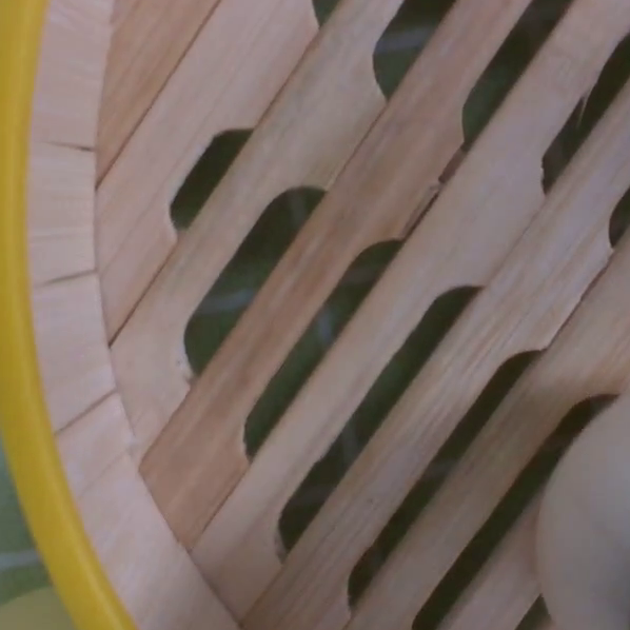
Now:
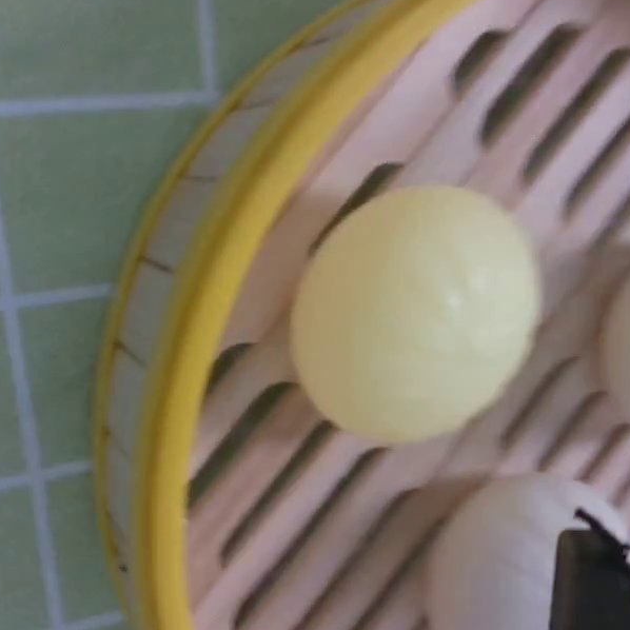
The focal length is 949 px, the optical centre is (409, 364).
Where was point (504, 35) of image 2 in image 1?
out of view
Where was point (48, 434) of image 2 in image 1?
hidden
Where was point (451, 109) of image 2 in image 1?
out of view
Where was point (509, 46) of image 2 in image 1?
out of view
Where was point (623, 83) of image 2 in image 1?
out of view
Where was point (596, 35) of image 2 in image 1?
out of view
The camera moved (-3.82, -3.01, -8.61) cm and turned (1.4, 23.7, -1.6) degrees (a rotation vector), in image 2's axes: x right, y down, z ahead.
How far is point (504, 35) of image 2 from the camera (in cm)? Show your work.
In image 1: out of view, so can't triangulate
Estimated depth ~ 22.5 cm
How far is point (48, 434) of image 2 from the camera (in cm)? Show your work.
In image 1: hidden, so can't triangulate
Estimated depth ~ 22.1 cm
